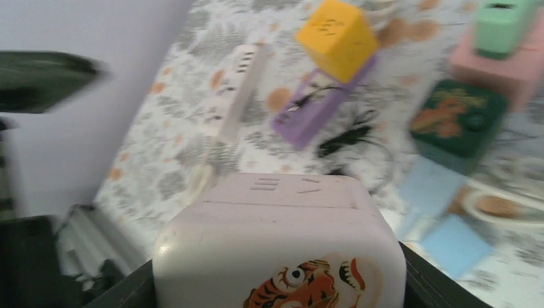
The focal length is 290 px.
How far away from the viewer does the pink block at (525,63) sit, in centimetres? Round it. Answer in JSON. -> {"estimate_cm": 21}
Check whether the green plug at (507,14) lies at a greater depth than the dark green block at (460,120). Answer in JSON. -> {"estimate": false}
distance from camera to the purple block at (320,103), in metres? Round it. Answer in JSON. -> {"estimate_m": 0.36}
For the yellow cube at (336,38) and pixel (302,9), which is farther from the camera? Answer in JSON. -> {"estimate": "pixel (302,9)"}
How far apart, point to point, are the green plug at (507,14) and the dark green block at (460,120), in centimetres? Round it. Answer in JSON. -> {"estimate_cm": 7}
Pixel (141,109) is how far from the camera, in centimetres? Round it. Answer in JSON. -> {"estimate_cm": 64}
